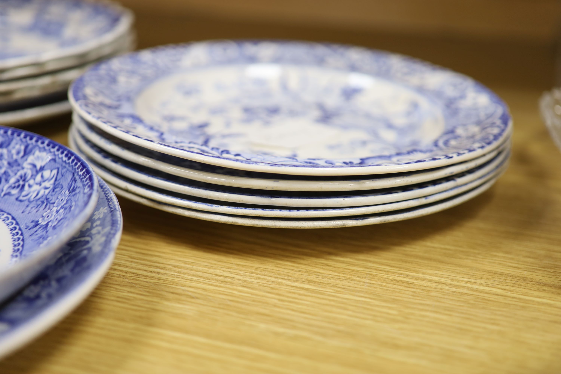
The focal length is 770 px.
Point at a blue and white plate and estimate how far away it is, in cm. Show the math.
Position in the image: (291, 107)
Endpoints: (69, 94), (510, 121)
Span in pixels = √((510 - 69)² + (121 - 94)²) = 442 px
True span ≈ 25.0 cm
Depth = focal length × true span / span in pixels = 770 × 25.0 / 442 = 43.6 cm
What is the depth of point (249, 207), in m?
0.329
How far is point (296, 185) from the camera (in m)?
0.322
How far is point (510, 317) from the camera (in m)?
0.317
